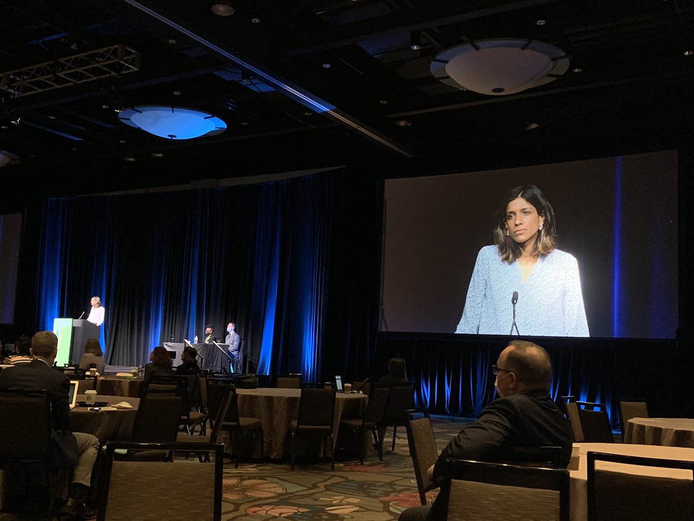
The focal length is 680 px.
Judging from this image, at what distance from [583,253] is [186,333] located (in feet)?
29.8

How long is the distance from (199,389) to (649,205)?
654 centimetres

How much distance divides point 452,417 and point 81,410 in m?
7.99

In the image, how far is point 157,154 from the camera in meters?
13.6

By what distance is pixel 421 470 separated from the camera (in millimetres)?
3432

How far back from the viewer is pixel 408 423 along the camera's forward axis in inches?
135

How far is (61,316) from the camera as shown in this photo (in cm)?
1659

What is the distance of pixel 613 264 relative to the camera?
31.5ft

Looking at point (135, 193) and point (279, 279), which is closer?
point (279, 279)

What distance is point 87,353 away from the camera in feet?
28.6

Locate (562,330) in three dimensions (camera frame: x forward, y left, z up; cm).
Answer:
(984, -313, -102)

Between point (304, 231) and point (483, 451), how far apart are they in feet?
37.2

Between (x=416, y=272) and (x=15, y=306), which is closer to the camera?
(x=416, y=272)

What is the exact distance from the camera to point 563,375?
10.3 m

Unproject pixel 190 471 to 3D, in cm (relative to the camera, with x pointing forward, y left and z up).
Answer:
(225, 52, -70)

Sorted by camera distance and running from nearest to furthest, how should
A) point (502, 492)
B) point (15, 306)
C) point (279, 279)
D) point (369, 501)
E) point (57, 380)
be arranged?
point (502, 492) → point (57, 380) → point (369, 501) → point (279, 279) → point (15, 306)

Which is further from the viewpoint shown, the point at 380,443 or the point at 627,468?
the point at 380,443

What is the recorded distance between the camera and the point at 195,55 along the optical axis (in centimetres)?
952

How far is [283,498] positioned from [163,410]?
1.23 metres

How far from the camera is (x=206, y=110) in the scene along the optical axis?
396 inches

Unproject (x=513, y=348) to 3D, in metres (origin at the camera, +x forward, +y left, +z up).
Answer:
(2.67, -0.66, -0.35)

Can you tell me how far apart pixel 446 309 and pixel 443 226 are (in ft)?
4.62

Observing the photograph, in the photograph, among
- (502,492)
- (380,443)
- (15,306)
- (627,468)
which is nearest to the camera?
(502,492)
